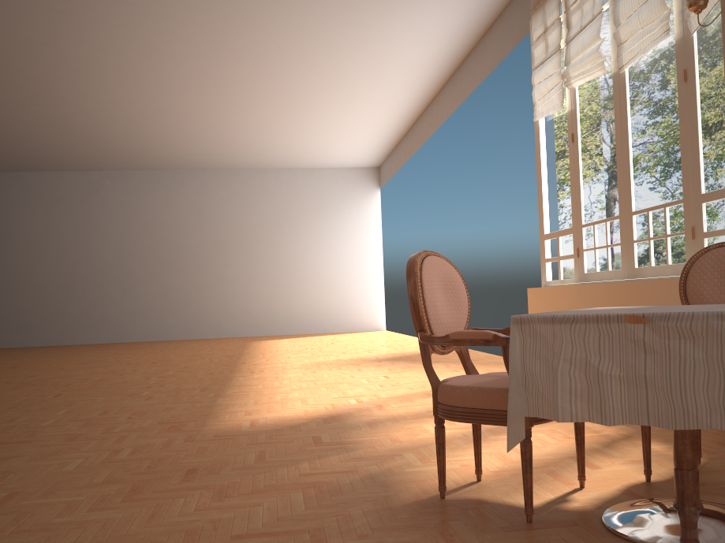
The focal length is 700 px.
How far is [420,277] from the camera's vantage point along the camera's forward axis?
2675 millimetres

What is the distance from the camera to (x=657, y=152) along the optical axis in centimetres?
479

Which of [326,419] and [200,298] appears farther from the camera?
[200,298]

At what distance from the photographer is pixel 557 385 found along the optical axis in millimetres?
1994

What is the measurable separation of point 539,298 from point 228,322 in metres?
11.1

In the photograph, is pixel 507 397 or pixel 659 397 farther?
pixel 507 397

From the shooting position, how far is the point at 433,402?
2.56 meters

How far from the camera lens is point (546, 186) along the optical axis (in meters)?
6.72

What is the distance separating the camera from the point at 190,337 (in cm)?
1639

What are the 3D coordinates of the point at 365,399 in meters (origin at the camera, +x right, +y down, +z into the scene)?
(0.02, 0.96, 5.25)

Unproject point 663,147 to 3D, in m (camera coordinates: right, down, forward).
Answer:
(2.03, -0.83, 4.71)

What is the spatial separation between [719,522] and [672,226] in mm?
2967

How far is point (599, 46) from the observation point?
540 cm

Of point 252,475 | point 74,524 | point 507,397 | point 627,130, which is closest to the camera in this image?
point 507,397

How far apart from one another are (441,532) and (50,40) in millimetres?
8230

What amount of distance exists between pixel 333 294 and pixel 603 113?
11.8 meters

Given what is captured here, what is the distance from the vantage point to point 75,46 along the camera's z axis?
28.4 feet

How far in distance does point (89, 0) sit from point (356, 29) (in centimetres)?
297

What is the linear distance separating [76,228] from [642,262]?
46.3 ft

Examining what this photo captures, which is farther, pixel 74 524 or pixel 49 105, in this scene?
pixel 49 105

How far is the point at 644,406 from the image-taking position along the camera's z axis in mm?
1869

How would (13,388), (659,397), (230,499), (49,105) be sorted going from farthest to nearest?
(49,105) > (13,388) > (230,499) > (659,397)

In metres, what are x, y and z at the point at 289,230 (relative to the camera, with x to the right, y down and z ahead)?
(-1.74, -0.98, 16.82)
